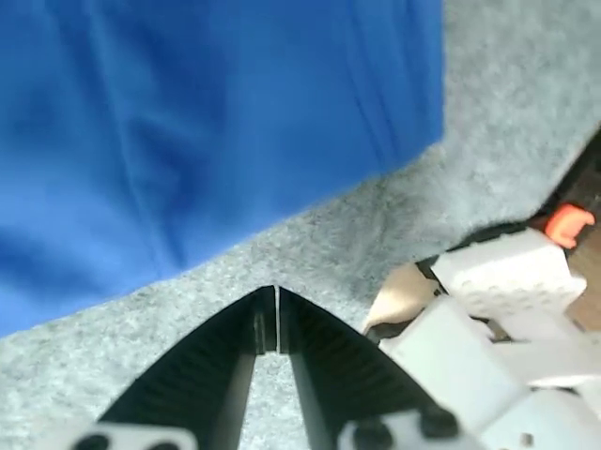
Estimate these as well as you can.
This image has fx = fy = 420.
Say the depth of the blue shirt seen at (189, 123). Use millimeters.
126mm
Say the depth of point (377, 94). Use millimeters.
137mm
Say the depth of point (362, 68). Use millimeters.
131mm
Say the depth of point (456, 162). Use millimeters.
167mm
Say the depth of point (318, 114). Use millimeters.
135mm
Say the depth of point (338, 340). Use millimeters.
106mm
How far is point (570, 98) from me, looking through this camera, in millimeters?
167mm
